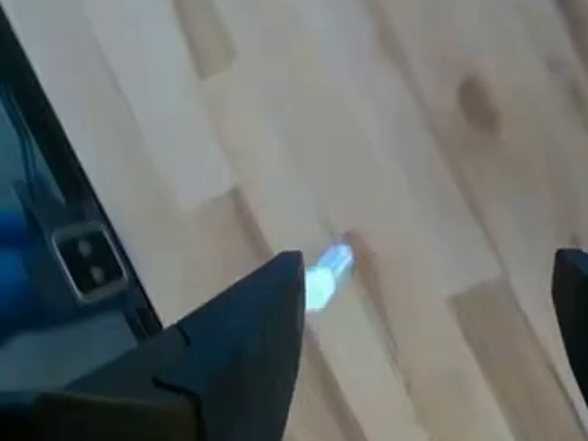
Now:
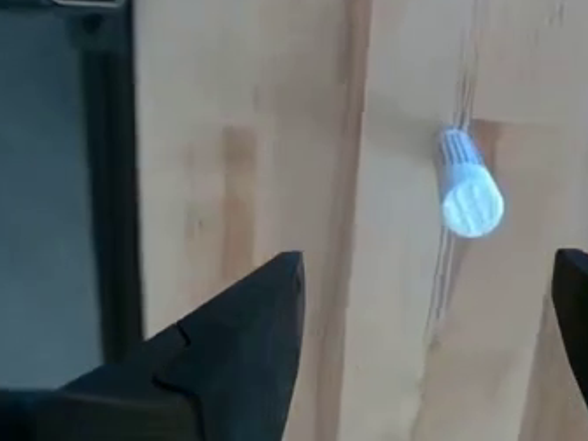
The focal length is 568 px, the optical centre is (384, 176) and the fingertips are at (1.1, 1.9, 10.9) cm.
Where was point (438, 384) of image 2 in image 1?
[429, 411]
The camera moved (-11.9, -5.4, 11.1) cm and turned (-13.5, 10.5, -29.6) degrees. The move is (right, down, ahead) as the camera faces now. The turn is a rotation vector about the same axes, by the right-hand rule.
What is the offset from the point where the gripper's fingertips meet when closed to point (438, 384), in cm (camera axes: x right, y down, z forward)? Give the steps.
In image 1: (429, 411)
Lens distortion: small
Corrected for the turn = (429, 411) rotated by (13.5, -10.5, 29.6) degrees = (245, 240)
Shift in x = 245 - 438 = -193 px
Pixels from centre = 245 - 384 = -139 px
Depth = (focal length * move right - pixels from centre * move ahead) / shift = (568 * (-11.9) - (-139) * 11.1) / (-193) = (-6759.2 - (-1542.9)) / (-193) = -5216.3 / (-193) = 27.0 cm
Right of the camera = (x - centre x) * depth / focal length = (438 - 384) * 27.0 / 568 = 2.6 cm
Down from the camera = (y - centre y) * depth / focal length = (384 - 176) * 27.0 / 568 = 9.9 cm
From the fingertips = (right, down, depth) - fingertips = (2.6, 9.9, 27.0) - (1.1, 1.9, 10.9) = (1.5, 8.0, 16.1) cm
Between the fingers? no
